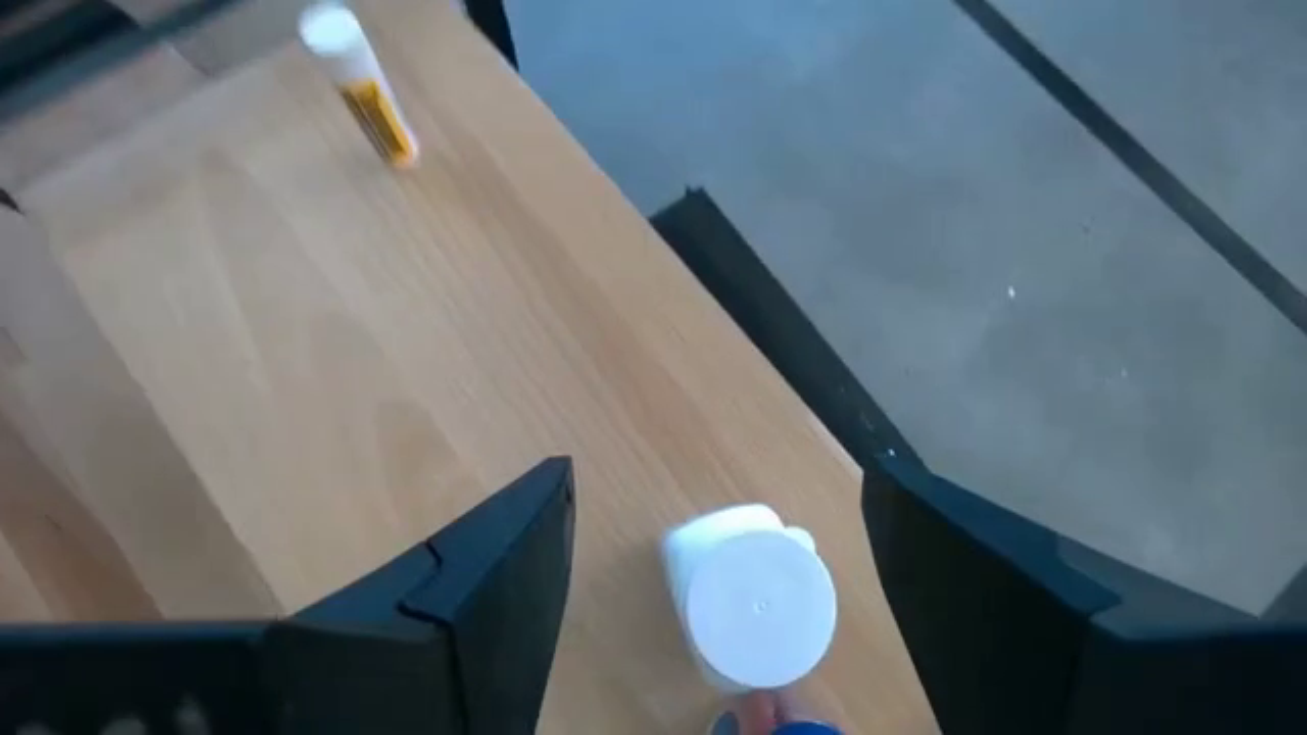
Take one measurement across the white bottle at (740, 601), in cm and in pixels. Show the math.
Actual size ≈ 4.0 cm
Edges: (681, 621), (829, 572)
Size in pixels = √((829 − 681)² + (621 − 572)²) = 156 px
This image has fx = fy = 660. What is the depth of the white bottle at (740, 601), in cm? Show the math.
Distance from the camera = focal length × actual size / size in pixels = 660 × 4.0 / 156 = 16.9 cm
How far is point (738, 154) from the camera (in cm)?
145.1
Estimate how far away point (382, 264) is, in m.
0.269
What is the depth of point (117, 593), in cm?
36.8
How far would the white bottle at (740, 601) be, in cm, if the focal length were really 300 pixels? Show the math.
Distance from the camera = focal length × actual size / size in pixels = 300 × 4.0 / 156 = 7.7 cm
